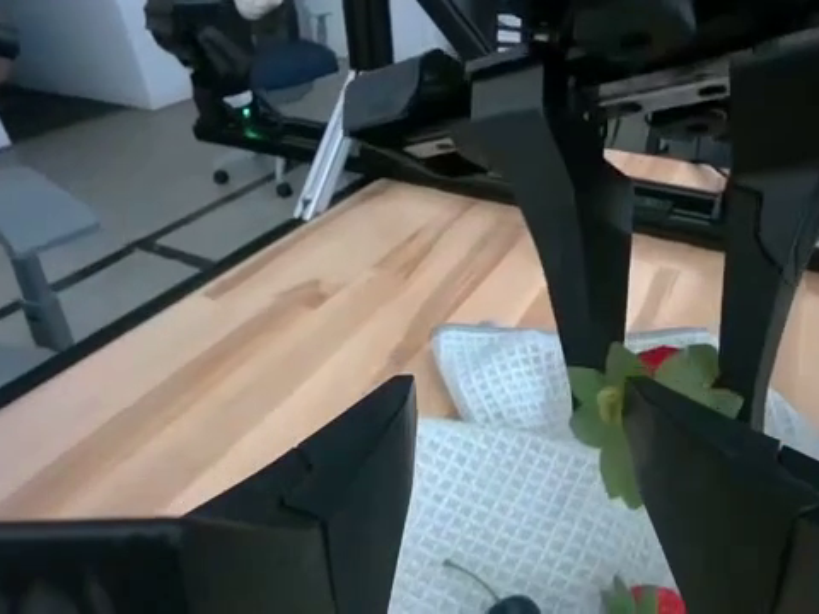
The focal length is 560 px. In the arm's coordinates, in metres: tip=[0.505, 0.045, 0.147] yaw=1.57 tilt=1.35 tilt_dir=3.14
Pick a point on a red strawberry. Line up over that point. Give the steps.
Red strawberry: at (649, 355)
Going straight down, the gripper lands: below the picture
Error right in the picture ~ 0.029 m
Error up in the picture ~ 0.020 m
Picture right, in the arm's axes = (cos(yaw), sin(yaw)) = (cos(1.57), sin(1.57)) = (0.001, 1.000)
Picture up, in the arm's axes = (-sin(yaw), cos(yaw)) = (-1.000, 0.001)
Move = error right * picture right + error up * picture up = 0.029 * (0.001, 1.000) + 0.020 * (-1.000, 0.001) = (-0.020, 0.029) m
Goal = tip + move = (0.505, 0.045) + (-0.020, 0.029) = (0.485, 0.074) m
Length of the move = sqrt((-0.020)**2 + 0.029**2) = 0.035 m
Lined up already (within 0.02 m)? 0.035 >= 0.02, so no
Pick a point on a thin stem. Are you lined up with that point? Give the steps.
Thin stem: at (447, 563)
Going straight down, the gripper lands: below the picture
Error right in the picture ~ -0.024 m
Error up in the picture ~ 0.055 m
Picture right, in the arm's axes = (cos(yaw), sin(yaw)) = (cos(1.57), sin(1.57)) = (0.001, 1.000)
Picture up, in the arm's axes = (-sin(yaw), cos(yaw)) = (-1.000, 0.001)
Move = error right * picture right + error up * picture up = -0.024 * (0.001, 1.000) + 0.055 * (-1.000, 0.001) = (-0.055, -0.024) m
Goal = tip + move = (0.505, 0.045) + (-0.055, -0.024) = (0.450, 0.021) m
Length of the move = sqrt((-0.055)**2 + (-0.024)**2) = 0.060 m
Lined up (within 0.02 m)? 0.060 >= 0.02, so no
